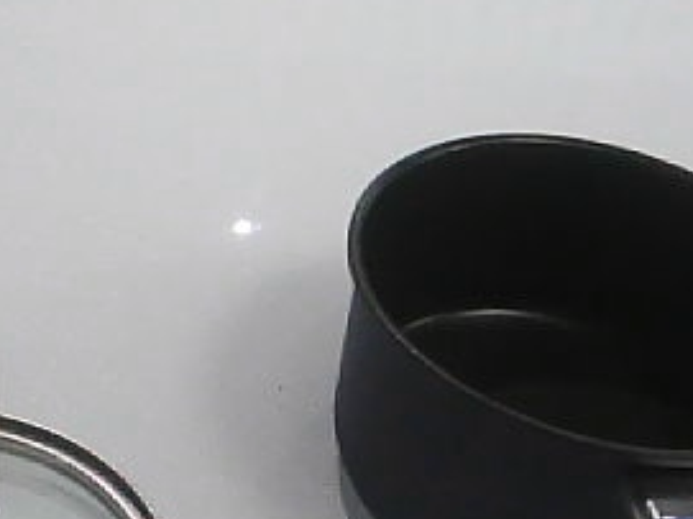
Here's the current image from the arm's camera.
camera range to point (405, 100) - 67.2 cm
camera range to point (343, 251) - 55.3 cm
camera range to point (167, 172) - 58.7 cm
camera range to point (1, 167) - 57.2 cm
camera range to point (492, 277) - 51.2 cm
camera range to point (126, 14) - 70.9 cm
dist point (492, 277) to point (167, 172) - 16.9 cm
